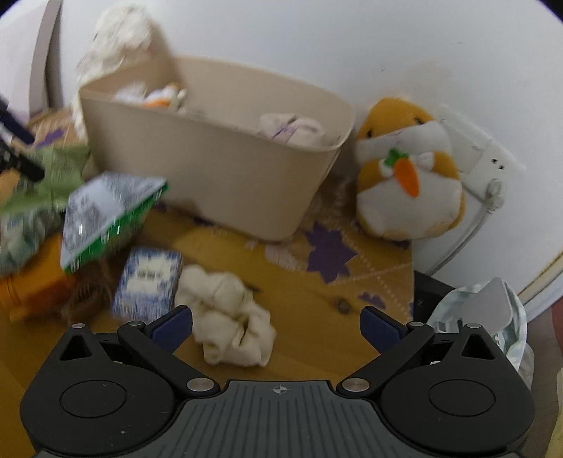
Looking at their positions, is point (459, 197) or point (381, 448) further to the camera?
point (459, 197)

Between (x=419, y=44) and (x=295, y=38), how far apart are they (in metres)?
0.154

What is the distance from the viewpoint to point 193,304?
0.168m

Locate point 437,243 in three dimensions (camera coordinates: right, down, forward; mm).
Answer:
(251, -6, 362)

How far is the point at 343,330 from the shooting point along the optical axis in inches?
8.54

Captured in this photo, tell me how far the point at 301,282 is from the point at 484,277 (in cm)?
38.1

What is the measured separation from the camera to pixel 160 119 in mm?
170

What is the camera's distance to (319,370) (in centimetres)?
19.0

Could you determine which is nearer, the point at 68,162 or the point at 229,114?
the point at 68,162

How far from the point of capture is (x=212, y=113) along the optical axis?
353 mm

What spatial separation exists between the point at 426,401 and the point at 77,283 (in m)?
0.222

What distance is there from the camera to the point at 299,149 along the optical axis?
165mm

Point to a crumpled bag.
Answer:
(517,334)

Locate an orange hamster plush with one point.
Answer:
[408, 176]

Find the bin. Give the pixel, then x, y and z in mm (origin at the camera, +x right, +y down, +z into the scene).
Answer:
(218, 169), at (-46, -60, 195)

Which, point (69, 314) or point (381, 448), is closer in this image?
point (381, 448)

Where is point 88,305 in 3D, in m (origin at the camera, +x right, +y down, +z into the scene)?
(-0.143, 0.044, 0.160)

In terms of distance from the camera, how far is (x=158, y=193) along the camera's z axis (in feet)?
0.613

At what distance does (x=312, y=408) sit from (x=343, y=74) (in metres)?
0.343

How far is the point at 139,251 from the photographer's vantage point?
19.4cm
